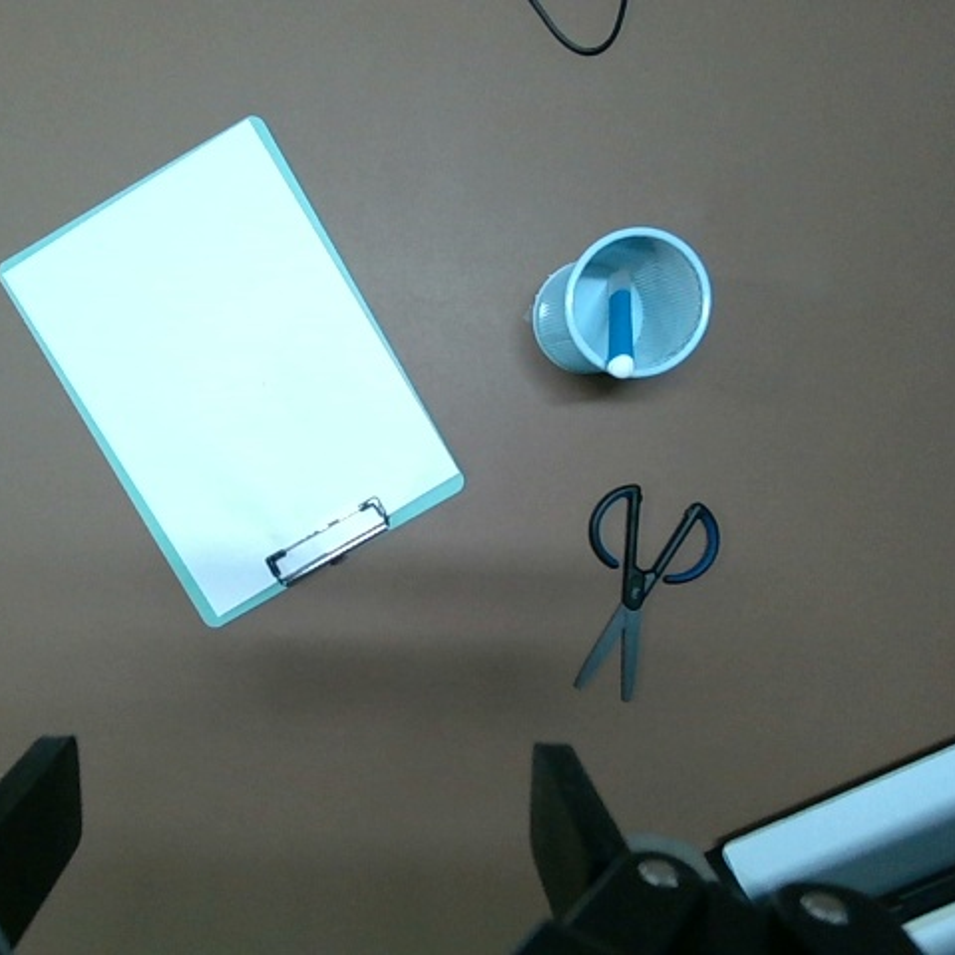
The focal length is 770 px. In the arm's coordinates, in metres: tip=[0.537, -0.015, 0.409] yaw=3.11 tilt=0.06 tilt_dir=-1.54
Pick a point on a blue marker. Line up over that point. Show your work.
Blue marker: at (621, 363)
Where the gripper would land: (345, 531)
Error right in the image ≈ 0.165 m
Error up in the image ≈ 0.110 m
Image right, in the arm's axes = (cos(yaw), sin(yaw)) = (cos(3.11), sin(3.11)) = (-1.000, 0.032)
Image up, in the arm's axes = (-sin(yaw), cos(yaw)) = (-0.032, -1.000)
Move = error right × image right + error up × image up = 0.165 × (-1.000, 0.032) + 0.110 × (-0.032, -1.000) = (-0.169, -0.105) m
Goal = tip + move = (0.537, -0.015) + (-0.169, -0.105) = (0.368, -0.120) m
Distance to move = √((-0.169)² + (-0.105)²) = 0.199 m
Lined up before the move (within 0.02 m)? 0.199 ≥ 0.02, so no
